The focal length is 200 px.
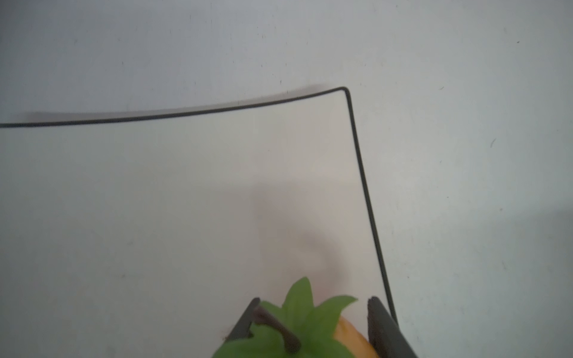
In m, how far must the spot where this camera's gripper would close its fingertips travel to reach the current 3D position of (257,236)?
0.054

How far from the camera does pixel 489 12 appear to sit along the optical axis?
0.216 m

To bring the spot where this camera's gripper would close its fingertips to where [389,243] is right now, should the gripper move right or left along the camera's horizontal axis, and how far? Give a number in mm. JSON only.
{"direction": "right", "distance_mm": 61}

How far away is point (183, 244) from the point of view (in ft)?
0.420

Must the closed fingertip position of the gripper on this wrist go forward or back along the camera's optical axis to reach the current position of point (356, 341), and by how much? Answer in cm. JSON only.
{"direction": "back", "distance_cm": 1.8}

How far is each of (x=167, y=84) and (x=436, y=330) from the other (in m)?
0.257

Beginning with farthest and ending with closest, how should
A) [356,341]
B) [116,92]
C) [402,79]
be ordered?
[402,79], [116,92], [356,341]

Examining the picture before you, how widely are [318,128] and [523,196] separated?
0.578ft

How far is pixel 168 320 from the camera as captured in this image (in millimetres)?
118

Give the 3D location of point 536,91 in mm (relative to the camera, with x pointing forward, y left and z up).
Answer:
(193, -225, 92)

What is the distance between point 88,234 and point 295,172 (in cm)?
13.6

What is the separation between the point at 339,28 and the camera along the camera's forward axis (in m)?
0.191

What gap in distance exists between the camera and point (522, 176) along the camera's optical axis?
0.556ft

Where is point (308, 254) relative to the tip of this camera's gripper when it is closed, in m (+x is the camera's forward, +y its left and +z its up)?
(0.040, -0.004, 0.012)

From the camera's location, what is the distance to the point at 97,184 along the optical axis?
13.1cm

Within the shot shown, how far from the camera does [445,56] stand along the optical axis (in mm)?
193

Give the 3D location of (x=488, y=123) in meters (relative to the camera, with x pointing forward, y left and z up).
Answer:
(0.179, -0.164, 0.058)

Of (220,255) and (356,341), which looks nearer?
(356,341)

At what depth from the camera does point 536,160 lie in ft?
0.570

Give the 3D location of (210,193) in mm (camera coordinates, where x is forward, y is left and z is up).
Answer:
(136, 64, -1)

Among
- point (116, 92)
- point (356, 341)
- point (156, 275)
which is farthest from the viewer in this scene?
point (116, 92)

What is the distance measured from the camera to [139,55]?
0.536 ft

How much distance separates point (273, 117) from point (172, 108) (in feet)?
0.253

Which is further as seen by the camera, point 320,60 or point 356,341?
point 320,60

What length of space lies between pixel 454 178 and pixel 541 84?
0.147 meters

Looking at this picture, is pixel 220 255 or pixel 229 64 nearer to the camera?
pixel 220 255

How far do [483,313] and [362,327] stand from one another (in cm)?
8.9
